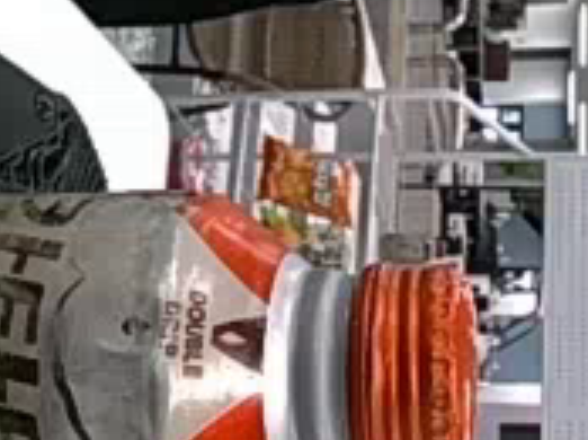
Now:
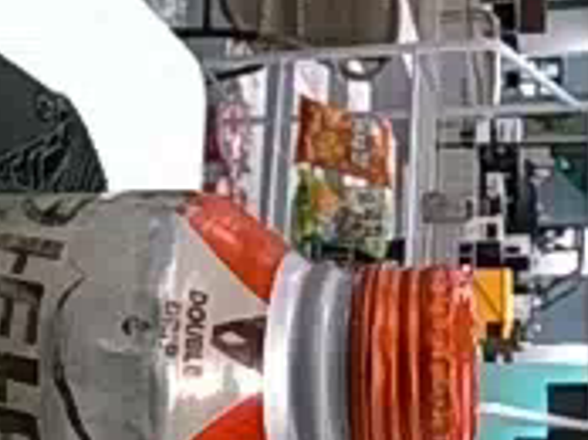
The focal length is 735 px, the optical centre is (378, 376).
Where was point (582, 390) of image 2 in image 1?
[534, 431]
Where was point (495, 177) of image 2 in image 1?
[456, 218]
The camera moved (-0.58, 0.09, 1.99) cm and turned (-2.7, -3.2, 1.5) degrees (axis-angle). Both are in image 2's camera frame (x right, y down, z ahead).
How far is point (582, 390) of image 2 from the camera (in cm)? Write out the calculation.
In image 1: (534, 431)
Lens distortion: small
With the camera's turn undone = (534, 431) rotated by (2.7, 3.2, -1.5) degrees = (578, 392)
Disparity in x = 578 - 582 = -4 px, too small to triangulate
Depth by eye ≈ 158.3 cm
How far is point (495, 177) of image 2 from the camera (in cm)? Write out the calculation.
In image 1: (456, 218)
Lens distortion: small
With the camera's turn undone = (456, 218) rotated by (2.7, 3.2, -1.5) degrees = (494, 177)
Disparity in x = 494 - 495 = -1 px, too small to triangulate
Depth by eye ≈ 845.5 cm
